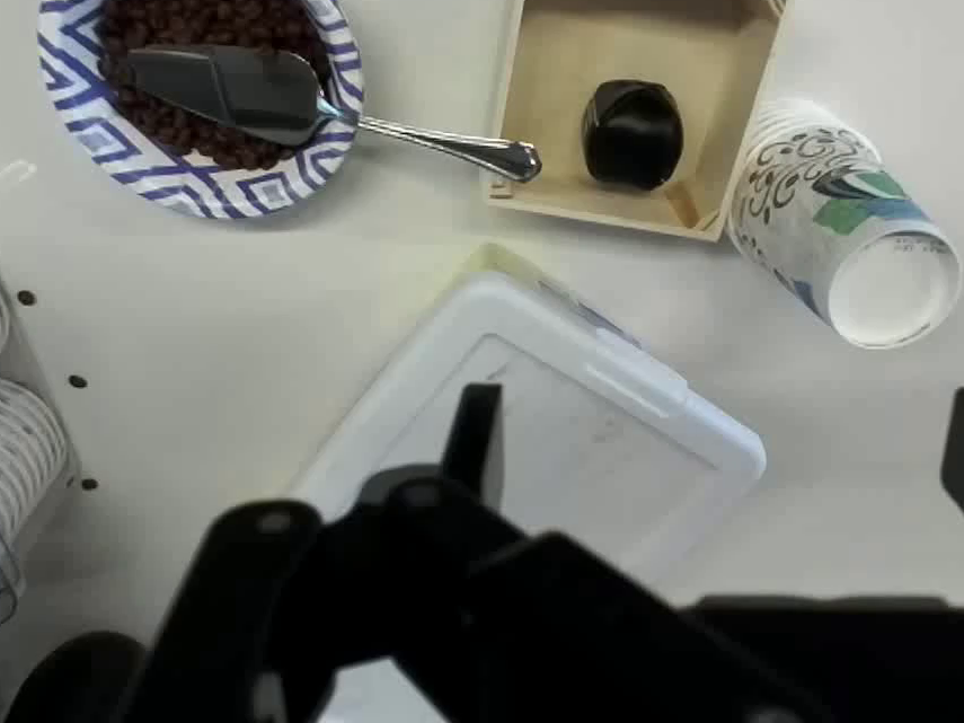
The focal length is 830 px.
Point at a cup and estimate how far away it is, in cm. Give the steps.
Position in the image: (828, 222)
Endpoints: (788, 289), (887, 171)
Size in pixels = √((887 − 788)² + (289 − 171)²) = 154 px
Real size ≈ 6.9 cm
Distance = focal length × real size / size in pixels = 830 × 6.9 / 154 = 37.2 cm
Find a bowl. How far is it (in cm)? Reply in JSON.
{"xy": [182, 183], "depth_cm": 44.2}
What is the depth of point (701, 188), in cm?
47.2
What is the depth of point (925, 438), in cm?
61.8
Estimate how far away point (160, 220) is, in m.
0.483
